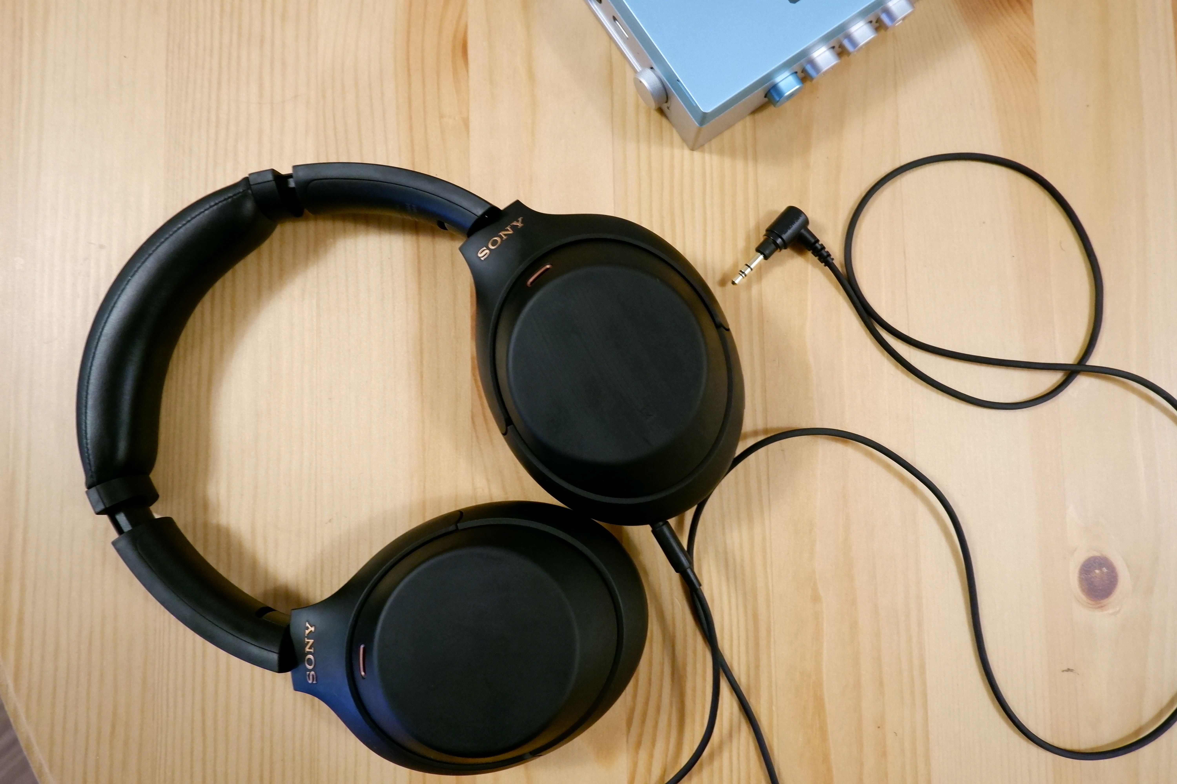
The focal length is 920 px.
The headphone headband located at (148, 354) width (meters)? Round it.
0.13 m, roughly.
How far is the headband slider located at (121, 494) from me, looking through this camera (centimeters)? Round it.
It's roughly 27 cm from the lens.
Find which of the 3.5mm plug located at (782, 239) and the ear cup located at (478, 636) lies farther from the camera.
It's the 3.5mm plug.
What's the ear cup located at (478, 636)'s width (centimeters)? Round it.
The ear cup located at (478, 636): about 7 cm.
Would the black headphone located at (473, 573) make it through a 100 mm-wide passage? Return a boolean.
False
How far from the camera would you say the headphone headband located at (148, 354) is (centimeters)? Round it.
Around 28 cm.
